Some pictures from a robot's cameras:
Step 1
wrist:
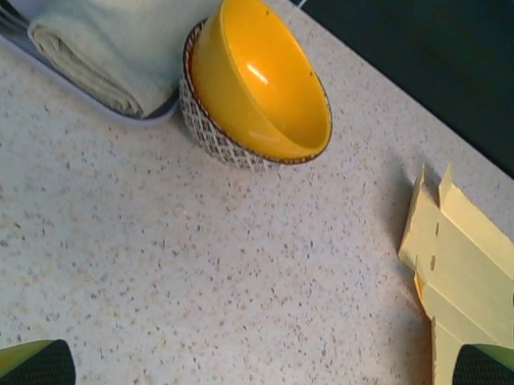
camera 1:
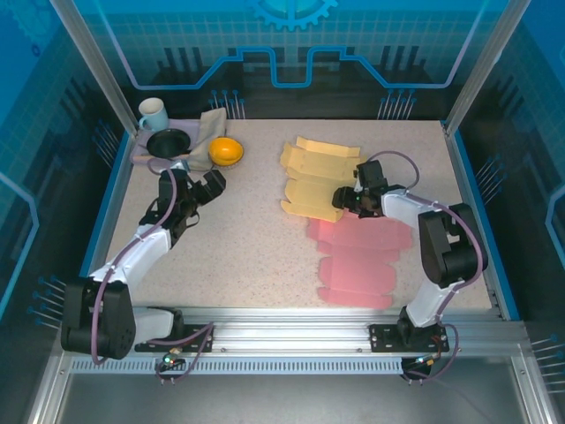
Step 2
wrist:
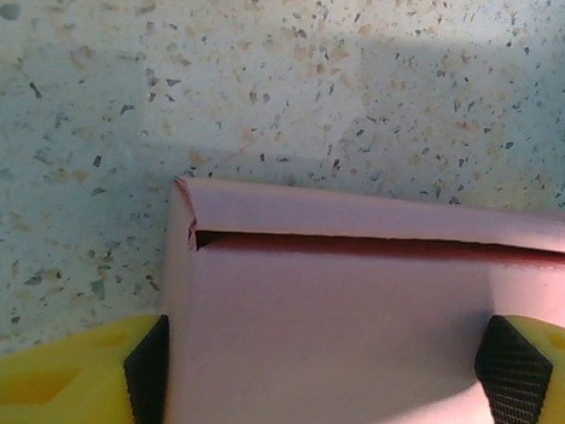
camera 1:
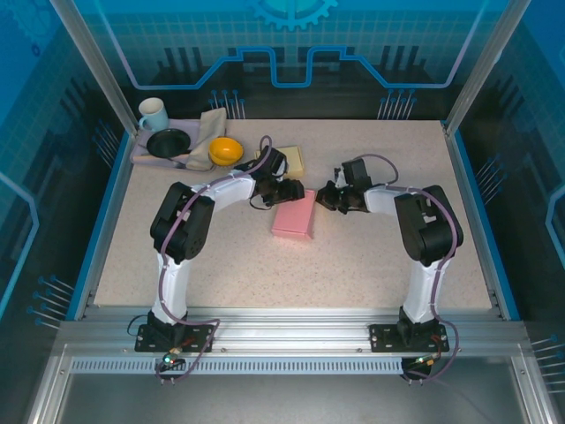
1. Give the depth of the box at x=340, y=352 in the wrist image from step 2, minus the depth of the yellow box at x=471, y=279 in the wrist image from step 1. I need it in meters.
-0.351
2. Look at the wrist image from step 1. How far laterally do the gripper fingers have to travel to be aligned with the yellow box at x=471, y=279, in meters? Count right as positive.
+0.230
